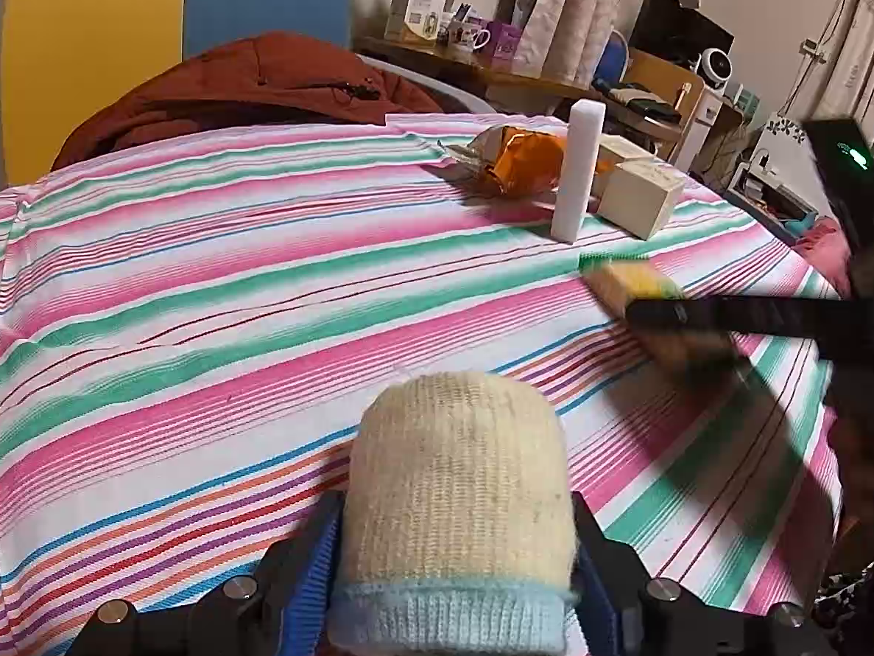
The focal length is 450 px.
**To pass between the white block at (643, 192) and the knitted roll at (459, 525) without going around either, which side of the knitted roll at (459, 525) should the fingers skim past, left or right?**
right

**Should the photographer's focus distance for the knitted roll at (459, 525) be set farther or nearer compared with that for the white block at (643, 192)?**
nearer

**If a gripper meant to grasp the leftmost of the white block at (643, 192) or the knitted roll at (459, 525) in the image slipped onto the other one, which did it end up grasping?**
the white block

